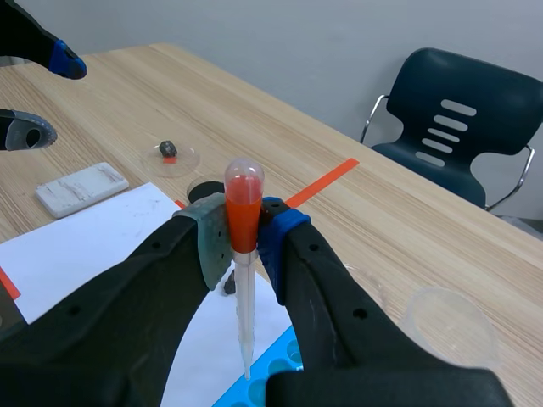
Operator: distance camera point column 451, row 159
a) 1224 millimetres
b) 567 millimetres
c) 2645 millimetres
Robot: a
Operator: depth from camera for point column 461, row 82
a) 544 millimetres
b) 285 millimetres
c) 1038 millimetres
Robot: c
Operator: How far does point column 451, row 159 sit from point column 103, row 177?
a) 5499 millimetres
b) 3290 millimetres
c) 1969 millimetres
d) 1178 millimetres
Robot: d
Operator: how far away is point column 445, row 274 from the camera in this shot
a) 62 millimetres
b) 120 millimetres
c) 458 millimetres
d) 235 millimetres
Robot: c
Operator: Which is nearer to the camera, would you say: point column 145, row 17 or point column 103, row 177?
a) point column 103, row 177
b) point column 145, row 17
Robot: a
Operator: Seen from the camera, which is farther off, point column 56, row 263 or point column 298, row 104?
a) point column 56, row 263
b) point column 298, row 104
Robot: b
